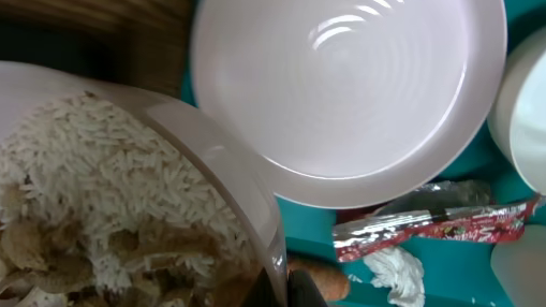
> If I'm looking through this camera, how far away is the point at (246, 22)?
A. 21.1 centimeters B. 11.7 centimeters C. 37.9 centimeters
A.
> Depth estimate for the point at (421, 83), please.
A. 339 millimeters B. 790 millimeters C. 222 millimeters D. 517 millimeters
C.
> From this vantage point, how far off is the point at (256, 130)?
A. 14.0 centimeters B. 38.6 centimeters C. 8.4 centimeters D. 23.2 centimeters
D.
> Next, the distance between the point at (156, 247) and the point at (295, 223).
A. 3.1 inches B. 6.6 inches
B.
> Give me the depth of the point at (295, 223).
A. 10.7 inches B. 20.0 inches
A.
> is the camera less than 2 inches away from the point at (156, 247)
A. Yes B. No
B.
